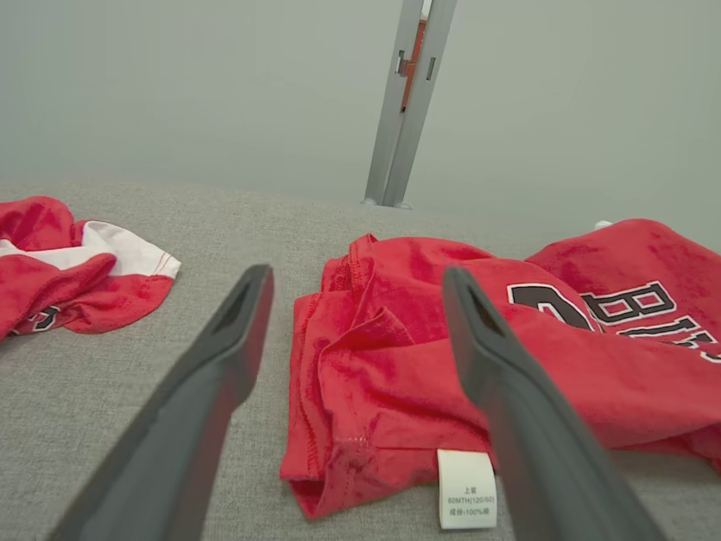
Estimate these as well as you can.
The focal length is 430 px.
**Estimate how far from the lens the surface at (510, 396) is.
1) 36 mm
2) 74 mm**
2

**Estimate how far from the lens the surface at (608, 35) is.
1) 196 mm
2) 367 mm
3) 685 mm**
3

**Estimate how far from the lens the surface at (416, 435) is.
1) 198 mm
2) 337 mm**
1

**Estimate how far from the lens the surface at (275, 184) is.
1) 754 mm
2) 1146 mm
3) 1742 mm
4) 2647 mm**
1

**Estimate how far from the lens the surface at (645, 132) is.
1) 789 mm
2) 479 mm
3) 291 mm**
1

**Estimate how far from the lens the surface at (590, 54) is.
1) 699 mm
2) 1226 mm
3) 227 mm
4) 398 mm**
1

